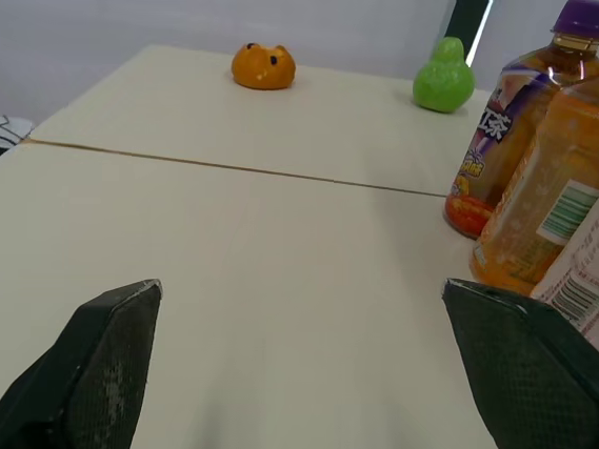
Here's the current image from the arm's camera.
**Question:** How long is the orange bun-shaped toy near (x=260, y=67) please?
**Answer:** Roughly 81 mm

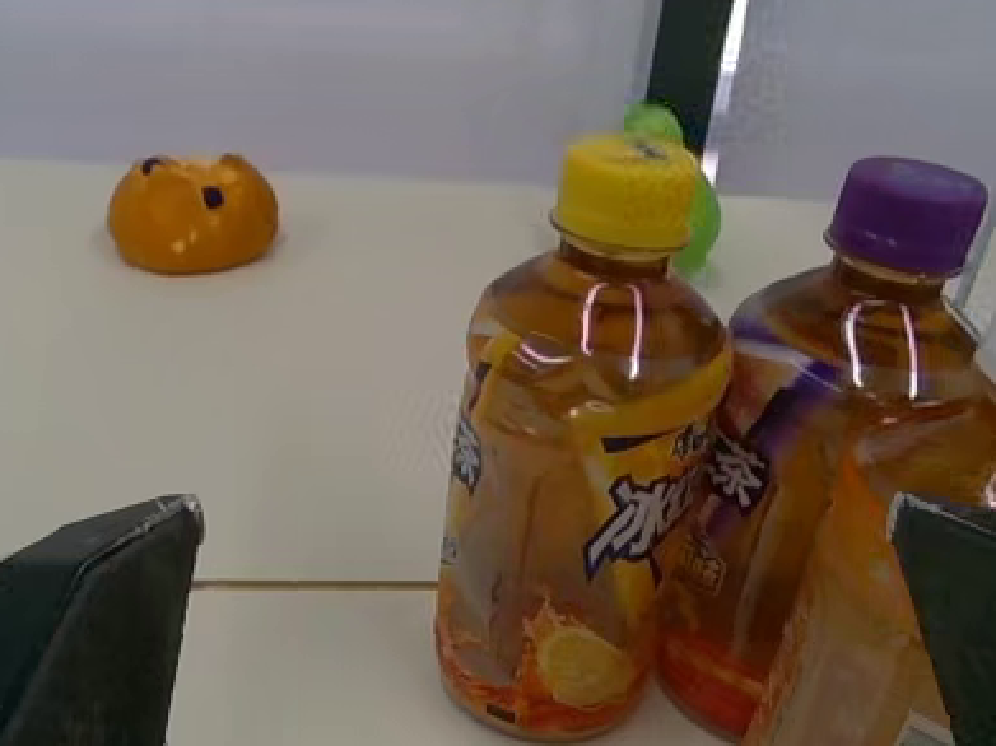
**Question:** How long is the yellow-capped bottle near (x=599, y=360) please?
**Answer:** Roughly 151 mm

